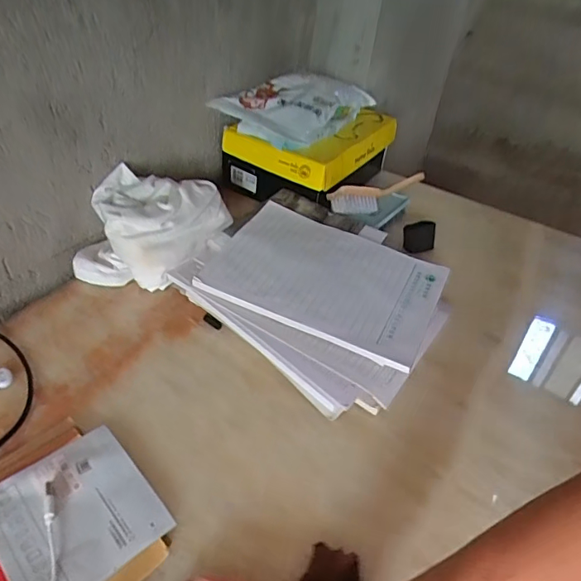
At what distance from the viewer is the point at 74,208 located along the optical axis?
0.603m

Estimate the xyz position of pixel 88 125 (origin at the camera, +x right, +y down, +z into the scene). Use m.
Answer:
(-0.231, -0.189, 0.570)

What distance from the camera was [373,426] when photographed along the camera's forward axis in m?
0.493

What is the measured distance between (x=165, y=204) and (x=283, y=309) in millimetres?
202

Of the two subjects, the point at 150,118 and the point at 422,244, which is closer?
the point at 150,118

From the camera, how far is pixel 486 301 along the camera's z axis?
0.673 metres

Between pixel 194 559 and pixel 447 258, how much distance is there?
53.0cm

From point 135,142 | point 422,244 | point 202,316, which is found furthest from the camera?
point 422,244

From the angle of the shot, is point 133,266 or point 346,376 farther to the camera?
point 133,266

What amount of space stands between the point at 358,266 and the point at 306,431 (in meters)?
0.229

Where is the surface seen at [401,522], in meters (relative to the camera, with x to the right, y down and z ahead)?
(0.095, 0.199, 0.426)

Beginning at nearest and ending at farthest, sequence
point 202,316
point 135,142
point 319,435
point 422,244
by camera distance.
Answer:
point 319,435, point 202,316, point 135,142, point 422,244

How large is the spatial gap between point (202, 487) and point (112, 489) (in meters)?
0.074

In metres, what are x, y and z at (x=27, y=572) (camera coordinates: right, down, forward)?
(-0.189, 0.202, 0.358)

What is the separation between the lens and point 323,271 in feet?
1.996

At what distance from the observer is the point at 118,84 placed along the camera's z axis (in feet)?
1.928

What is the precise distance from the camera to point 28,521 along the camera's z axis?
15.15 inches

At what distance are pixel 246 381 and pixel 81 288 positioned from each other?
9.54 inches

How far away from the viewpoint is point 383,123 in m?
0.848

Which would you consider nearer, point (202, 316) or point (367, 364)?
point (367, 364)

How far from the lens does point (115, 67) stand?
0.571 meters

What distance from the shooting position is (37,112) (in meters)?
0.511

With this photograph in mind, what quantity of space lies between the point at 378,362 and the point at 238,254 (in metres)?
0.215
